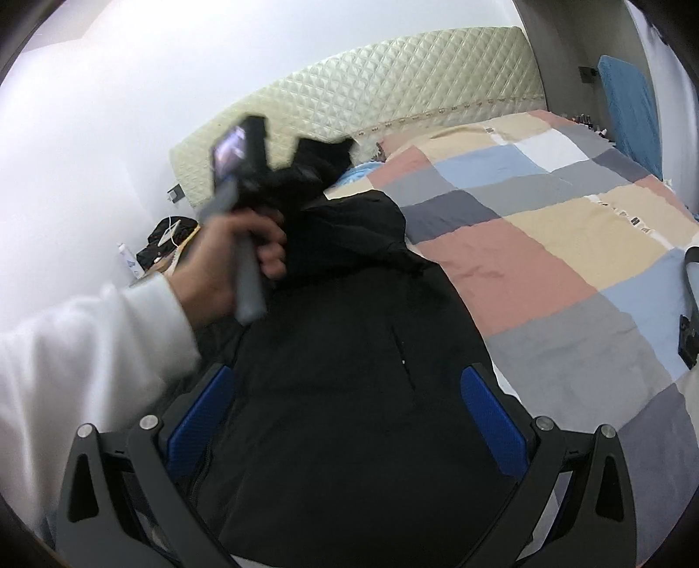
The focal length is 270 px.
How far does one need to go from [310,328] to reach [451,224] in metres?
0.319

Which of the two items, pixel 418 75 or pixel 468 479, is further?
pixel 418 75

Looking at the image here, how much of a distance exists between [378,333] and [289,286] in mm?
177

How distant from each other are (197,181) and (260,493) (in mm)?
1328

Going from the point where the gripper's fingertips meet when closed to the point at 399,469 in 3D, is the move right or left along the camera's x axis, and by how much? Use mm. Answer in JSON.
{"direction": "right", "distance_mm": 36}

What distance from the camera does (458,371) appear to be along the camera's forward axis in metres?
0.209

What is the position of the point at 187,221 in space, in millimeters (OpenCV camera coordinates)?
(-917, -384, 1322)

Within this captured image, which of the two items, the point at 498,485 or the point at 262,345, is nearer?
the point at 498,485

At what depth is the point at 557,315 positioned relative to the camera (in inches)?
9.29

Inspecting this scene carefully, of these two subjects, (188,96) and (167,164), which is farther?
(167,164)

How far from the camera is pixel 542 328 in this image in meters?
0.235

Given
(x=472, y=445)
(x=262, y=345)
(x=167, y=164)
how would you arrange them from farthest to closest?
(x=167, y=164), (x=262, y=345), (x=472, y=445)

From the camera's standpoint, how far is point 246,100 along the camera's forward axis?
2.852ft

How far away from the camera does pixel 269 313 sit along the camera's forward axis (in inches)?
14.36

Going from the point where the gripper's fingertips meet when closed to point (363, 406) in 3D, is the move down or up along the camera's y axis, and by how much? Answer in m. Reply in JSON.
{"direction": "down", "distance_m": 0.063}

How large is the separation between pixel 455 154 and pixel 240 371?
0.717 metres

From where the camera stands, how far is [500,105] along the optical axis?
74.6cm

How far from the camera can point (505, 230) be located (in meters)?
0.388

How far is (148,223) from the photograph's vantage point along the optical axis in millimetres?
1345

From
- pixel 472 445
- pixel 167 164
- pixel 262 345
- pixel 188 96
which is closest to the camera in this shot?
pixel 472 445

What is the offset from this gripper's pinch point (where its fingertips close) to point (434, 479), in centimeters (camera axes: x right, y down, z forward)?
(5.7, 9.2, 1.1)

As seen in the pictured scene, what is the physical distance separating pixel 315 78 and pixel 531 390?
114.2 cm

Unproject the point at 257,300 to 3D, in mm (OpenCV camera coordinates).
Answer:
(-91, 13, 265)

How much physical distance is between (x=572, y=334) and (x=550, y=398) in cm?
8.2

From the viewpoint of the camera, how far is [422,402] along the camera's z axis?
19.8cm

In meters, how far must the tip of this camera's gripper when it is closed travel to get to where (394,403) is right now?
0.103

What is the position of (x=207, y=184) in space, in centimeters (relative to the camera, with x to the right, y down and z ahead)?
(-66.6, -49.6, 109.6)
